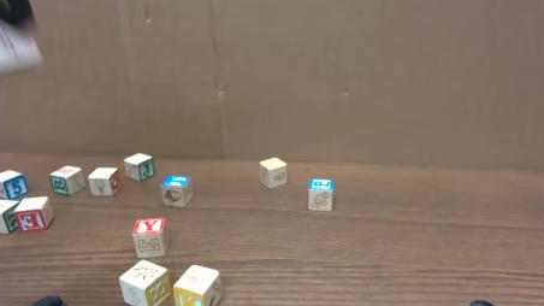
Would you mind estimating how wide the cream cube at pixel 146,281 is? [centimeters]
4.3
